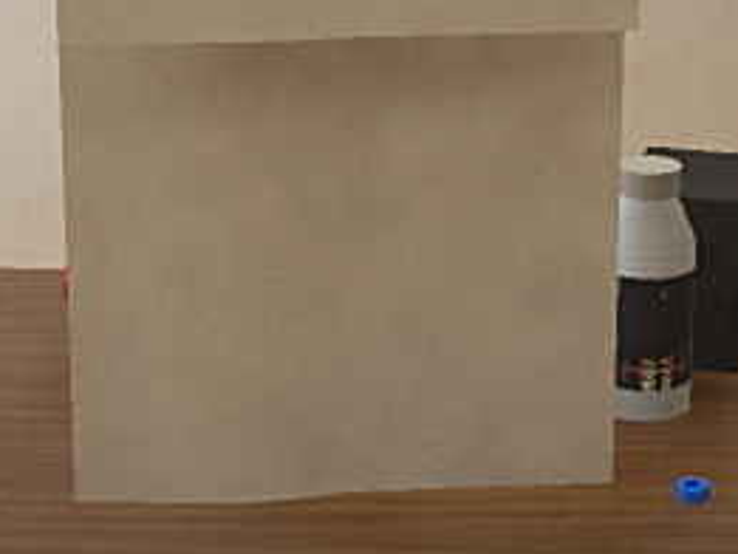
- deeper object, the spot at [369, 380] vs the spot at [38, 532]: spot at [38, 532]
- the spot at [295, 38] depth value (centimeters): 87.1
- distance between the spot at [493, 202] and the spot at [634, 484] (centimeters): 26.7
